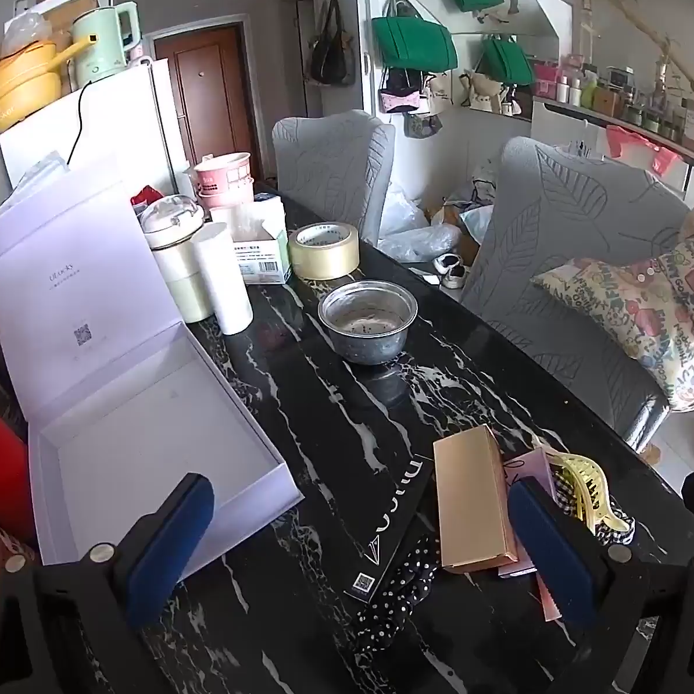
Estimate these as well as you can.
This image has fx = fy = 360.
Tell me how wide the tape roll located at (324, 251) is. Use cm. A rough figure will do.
10 cm
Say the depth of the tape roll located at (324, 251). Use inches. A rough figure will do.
18 in
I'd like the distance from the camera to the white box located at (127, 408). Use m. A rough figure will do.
0.34 m
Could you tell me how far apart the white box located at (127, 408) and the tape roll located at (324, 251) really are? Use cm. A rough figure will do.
32 cm
